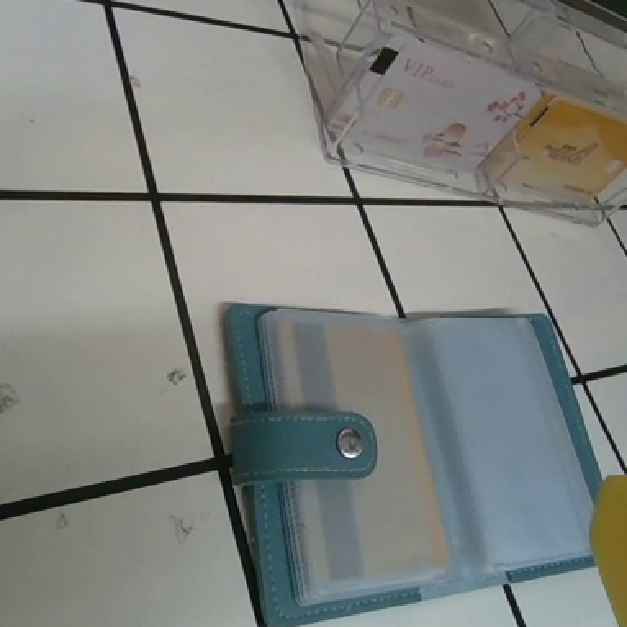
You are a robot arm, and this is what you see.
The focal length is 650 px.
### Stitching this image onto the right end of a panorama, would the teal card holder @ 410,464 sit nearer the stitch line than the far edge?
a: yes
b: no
b

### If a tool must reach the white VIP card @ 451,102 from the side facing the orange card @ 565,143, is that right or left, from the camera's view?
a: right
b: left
a

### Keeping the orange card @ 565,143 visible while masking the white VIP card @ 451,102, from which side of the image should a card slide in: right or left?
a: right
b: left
b

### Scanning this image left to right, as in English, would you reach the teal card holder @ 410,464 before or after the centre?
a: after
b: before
a

